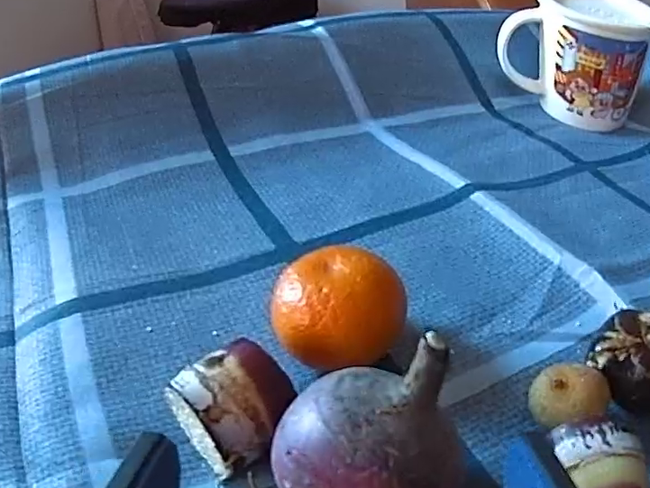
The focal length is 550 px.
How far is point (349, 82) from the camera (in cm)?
36.8
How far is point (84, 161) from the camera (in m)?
0.299
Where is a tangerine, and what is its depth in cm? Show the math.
Location: (339, 304)
Opposite edges: (270, 317), (406, 296)
Size in the image = √((406 - 270)² + (317 - 296)²) = 138 px
Real size ≈ 4.7 cm
Distance = focal length · real size / size in the image = 550 · 4.7 / 138 = 18.7 cm
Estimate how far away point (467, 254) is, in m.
0.254
